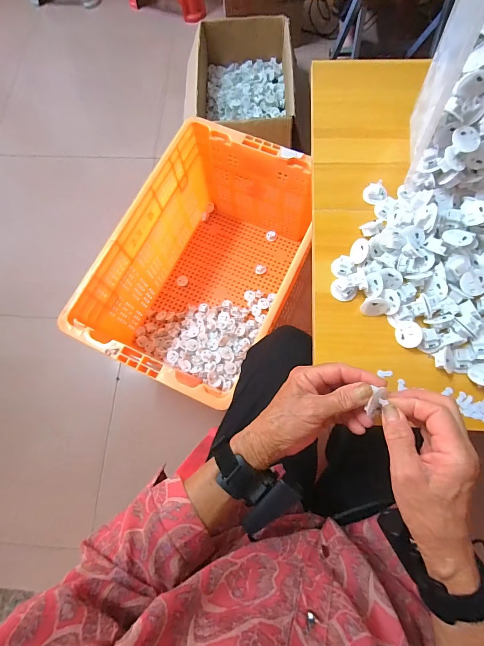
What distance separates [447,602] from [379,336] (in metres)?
0.262

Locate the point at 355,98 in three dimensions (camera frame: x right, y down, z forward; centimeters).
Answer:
(17.8, -35.1, 49.9)

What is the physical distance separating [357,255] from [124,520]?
412 mm

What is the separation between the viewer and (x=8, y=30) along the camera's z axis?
133.9cm

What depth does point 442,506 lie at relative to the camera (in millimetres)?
251

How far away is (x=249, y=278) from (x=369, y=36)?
3.717 ft

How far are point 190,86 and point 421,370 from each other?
1184 millimetres

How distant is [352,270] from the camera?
43.0cm

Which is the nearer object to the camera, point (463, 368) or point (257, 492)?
point (257, 492)

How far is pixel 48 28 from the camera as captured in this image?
135.9 centimetres

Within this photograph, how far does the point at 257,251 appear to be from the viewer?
99.9 centimetres

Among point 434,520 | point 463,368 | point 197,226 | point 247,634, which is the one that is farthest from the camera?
point 197,226

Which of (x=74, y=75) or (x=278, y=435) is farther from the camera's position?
(x=74, y=75)

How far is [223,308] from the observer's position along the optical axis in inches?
36.53

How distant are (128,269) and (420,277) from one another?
63.2 cm

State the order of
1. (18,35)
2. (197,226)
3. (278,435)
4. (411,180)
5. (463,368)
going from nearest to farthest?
1. (278,435)
2. (463,368)
3. (411,180)
4. (197,226)
5. (18,35)

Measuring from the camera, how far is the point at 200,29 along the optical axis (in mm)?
1074

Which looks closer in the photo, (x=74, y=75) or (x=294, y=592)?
(x=294, y=592)

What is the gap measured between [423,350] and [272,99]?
1106 millimetres

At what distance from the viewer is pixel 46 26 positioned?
1.357 meters

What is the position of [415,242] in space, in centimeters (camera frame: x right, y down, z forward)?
(22.9, -10.7, 42.3)

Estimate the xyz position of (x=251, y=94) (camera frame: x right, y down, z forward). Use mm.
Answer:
(34, -801, 1120)

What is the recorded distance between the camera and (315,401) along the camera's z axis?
1.023 ft
